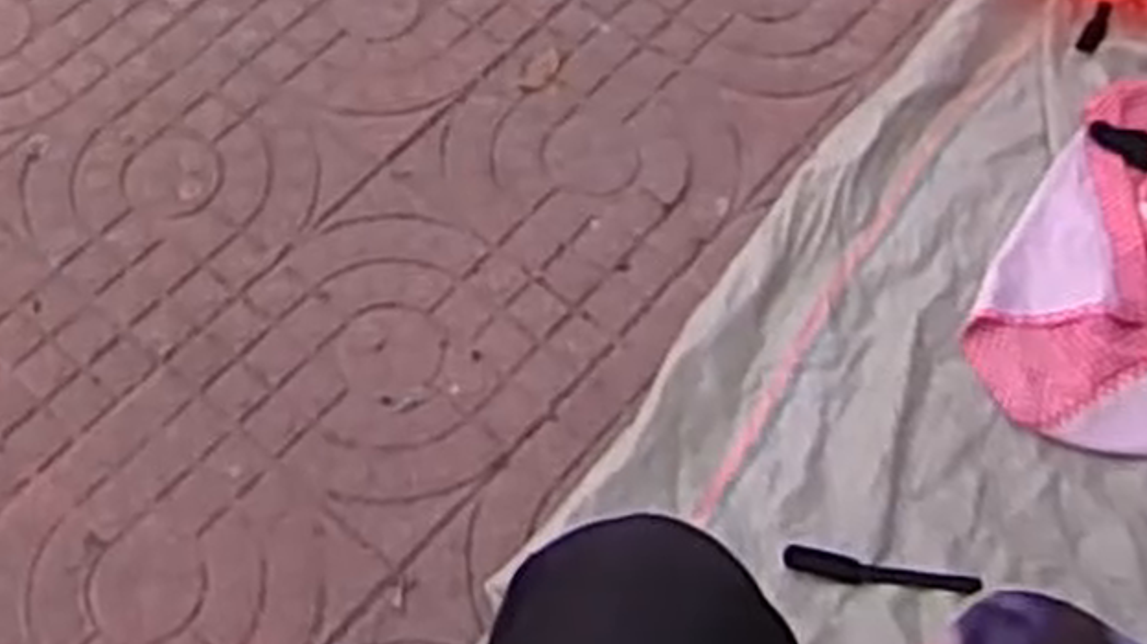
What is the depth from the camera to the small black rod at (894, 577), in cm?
99.2
